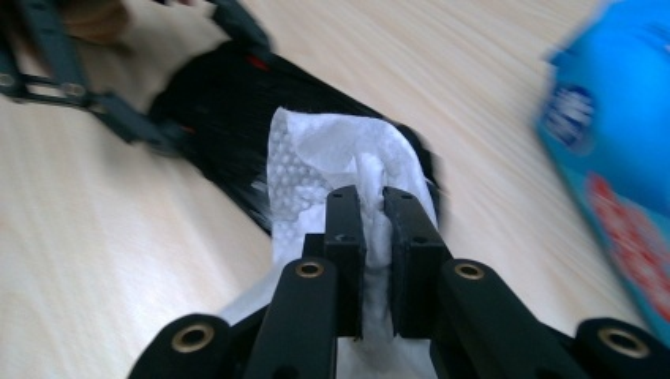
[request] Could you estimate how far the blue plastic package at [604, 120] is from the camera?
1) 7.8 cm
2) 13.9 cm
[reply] 2) 13.9 cm
